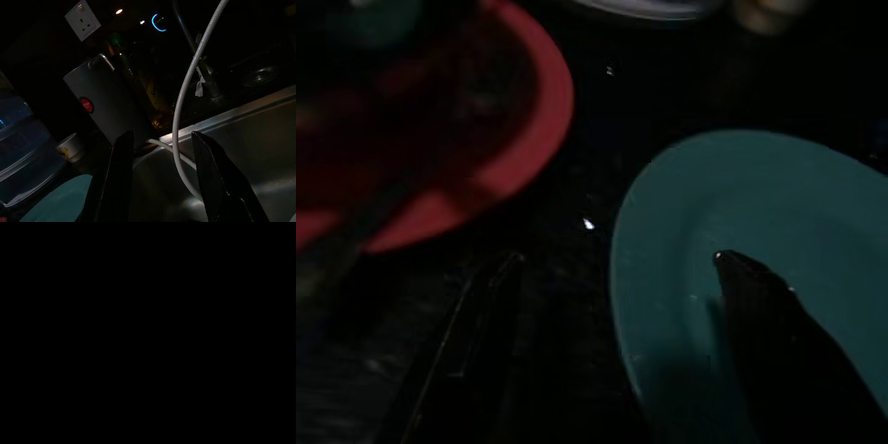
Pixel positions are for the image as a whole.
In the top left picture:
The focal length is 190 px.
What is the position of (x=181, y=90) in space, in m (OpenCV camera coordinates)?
(0.059, -0.032, 0.336)

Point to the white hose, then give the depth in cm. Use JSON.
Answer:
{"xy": [180, 96], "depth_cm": 33.5}

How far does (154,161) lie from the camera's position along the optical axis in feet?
1.484

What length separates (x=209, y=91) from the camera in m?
0.436

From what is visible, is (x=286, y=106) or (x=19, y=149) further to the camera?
(x=19, y=149)

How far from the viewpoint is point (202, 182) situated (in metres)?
0.085

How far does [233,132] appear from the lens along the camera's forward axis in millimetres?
396

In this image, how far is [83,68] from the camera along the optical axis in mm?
400

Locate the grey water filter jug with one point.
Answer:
(108, 104)

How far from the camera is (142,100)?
0.463m

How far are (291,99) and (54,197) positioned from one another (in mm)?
547

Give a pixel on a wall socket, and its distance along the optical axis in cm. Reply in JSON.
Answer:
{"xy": [83, 19], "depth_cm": 50.2}

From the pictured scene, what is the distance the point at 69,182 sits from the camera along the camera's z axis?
0.444m

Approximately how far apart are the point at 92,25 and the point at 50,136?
1.310 ft

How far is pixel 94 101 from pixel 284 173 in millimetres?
438

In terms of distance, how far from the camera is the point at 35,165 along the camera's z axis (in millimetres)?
571

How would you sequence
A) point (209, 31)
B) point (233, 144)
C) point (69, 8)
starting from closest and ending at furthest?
point (209, 31) < point (233, 144) < point (69, 8)

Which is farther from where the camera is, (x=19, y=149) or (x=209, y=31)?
(x=19, y=149)

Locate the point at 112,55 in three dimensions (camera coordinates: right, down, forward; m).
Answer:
(-0.092, -0.133, 0.469)

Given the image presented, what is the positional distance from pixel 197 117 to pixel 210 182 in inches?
14.77
